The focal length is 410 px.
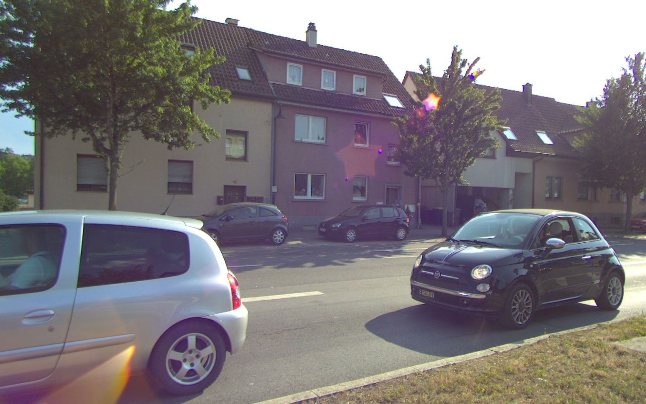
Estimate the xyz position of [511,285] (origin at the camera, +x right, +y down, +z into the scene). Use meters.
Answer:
(2.36, 1.01, 5.18)

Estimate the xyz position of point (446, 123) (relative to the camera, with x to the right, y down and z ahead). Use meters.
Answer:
(5.58, -3.39, 18.63)

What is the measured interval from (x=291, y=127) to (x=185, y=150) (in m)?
5.19

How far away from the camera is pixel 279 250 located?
12610 mm

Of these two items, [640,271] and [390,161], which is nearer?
[640,271]

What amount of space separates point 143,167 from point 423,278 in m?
14.1

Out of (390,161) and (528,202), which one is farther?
(528,202)

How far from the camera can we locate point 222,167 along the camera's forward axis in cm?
1799

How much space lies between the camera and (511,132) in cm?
2821

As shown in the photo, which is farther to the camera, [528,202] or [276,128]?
[528,202]

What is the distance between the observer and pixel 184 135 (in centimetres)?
1402

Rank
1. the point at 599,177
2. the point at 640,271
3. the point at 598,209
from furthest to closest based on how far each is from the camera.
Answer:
the point at 598,209, the point at 599,177, the point at 640,271

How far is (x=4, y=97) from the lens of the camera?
39.0 ft

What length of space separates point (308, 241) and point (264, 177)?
487cm

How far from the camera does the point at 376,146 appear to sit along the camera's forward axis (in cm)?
2215

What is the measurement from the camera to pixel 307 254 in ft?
40.1

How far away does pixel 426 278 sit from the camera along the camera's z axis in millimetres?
5522

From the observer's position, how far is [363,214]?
1665 cm

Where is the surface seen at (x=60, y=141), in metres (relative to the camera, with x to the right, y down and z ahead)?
(-9.86, -2.18, 15.01)

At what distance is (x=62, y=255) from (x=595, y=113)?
1171 inches

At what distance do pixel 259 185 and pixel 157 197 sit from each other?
14.7 ft

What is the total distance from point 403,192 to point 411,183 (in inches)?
30.1

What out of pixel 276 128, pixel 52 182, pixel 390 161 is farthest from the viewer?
pixel 390 161
